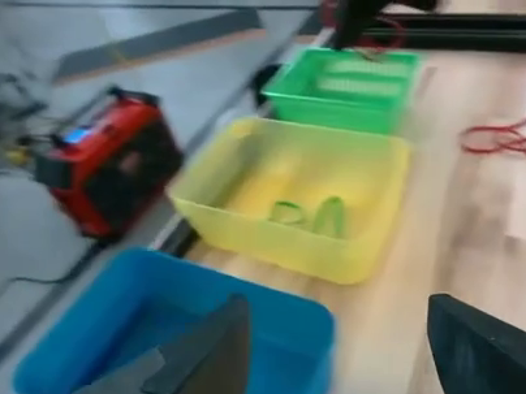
### if the hand moves 8 centimetres straight ahead, does it still fall short of the blue basket seen at (143, 340)
yes

### Relative to the claw's center line in the wrist camera, how far up or down is the blue basket seen at (143, 340)?
14.0 centimetres down

### So is the blue basket seen at (143, 340) left of the fingers, or right of them?
left

